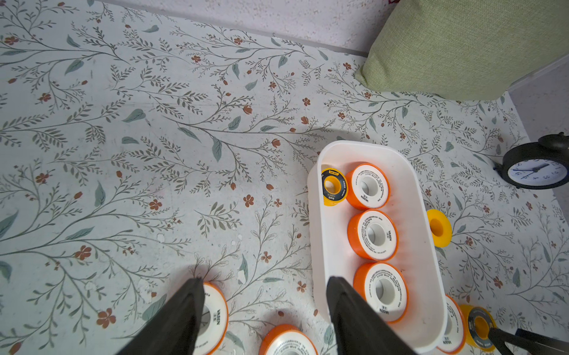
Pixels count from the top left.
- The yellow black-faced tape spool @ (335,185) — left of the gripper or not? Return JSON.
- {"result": false}
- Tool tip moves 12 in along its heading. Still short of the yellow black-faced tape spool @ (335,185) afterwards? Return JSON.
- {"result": false}
